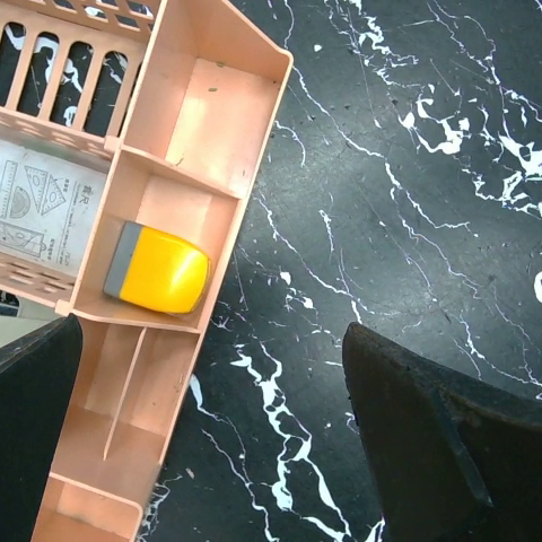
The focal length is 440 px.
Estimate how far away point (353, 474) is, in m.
0.290
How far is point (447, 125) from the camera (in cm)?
27.5
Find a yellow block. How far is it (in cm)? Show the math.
Pixel: (157, 269)
Edge pixels: (113, 257), (204, 287)
Apparent span = √((204 − 113)² + (287 − 257)²) = 96 px
Physical span ≈ 5.3 cm
Depth = focal length × physical span / apparent span = 440 × 5.3 / 96 = 24.3 cm
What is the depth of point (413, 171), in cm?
27.8
